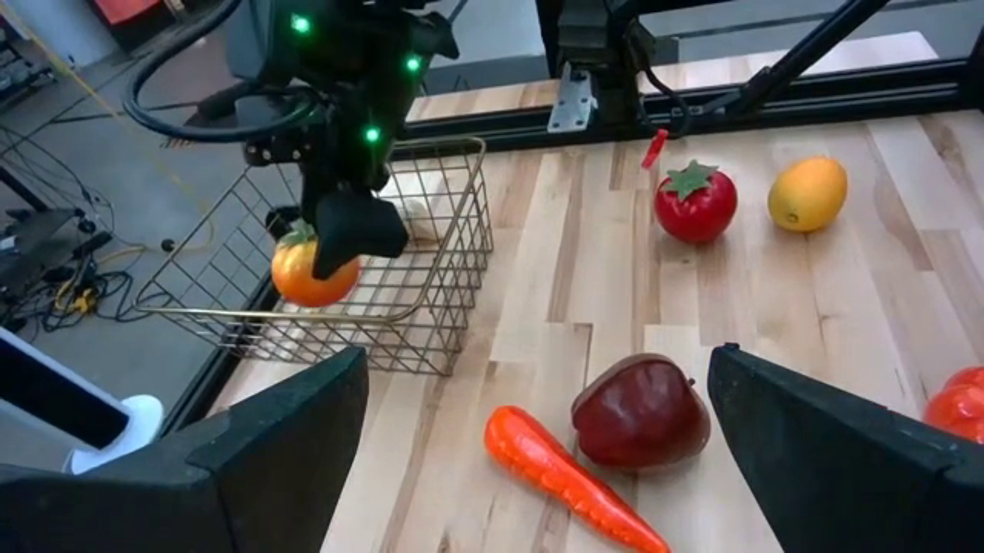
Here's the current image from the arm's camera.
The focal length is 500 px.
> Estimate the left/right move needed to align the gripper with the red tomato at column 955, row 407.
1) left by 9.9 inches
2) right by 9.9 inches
2
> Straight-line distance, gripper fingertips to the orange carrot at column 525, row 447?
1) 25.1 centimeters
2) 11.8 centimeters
1
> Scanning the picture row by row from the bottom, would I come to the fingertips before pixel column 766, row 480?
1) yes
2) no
2
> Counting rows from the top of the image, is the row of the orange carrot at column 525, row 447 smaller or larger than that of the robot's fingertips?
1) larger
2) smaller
1
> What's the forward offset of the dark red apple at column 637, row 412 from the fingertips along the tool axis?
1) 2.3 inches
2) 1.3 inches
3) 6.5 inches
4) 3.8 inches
3
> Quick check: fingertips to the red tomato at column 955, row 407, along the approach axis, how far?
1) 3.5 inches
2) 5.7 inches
2
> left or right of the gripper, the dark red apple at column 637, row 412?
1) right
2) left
1
